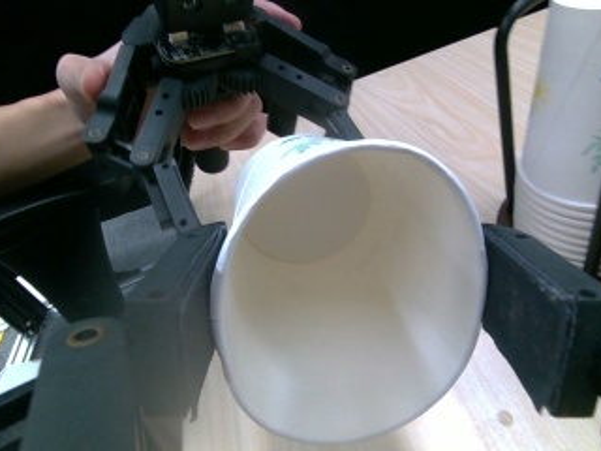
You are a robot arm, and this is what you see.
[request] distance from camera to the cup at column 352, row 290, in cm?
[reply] ~13.9 cm
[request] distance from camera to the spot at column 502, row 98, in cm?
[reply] ~19.9 cm
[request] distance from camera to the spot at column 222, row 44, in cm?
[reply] ~19.5 cm
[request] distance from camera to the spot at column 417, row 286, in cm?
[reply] ~11.4 cm
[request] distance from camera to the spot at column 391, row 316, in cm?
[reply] ~11.7 cm
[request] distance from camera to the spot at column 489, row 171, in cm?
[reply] ~29.3 cm
